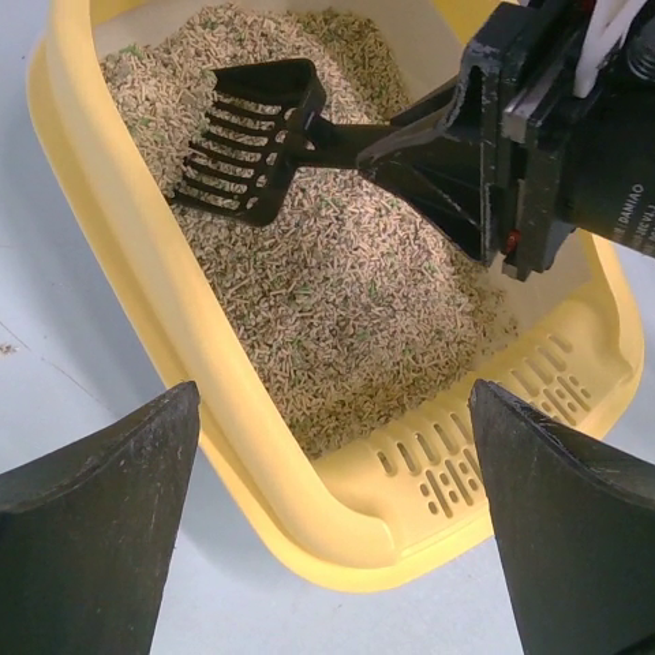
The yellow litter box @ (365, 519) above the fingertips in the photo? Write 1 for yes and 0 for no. 0.
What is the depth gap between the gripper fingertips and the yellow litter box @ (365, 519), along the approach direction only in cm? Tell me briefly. Close to 1.0 centimeters.
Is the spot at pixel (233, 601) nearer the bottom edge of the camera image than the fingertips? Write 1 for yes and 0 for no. 1.
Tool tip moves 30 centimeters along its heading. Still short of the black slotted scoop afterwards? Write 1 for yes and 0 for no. 0
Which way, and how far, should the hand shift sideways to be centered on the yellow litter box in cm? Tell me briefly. Approximately 1.3 centimeters to the right.
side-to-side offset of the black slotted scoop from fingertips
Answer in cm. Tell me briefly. For the black slotted scoop: 3.9 centimeters to the left.
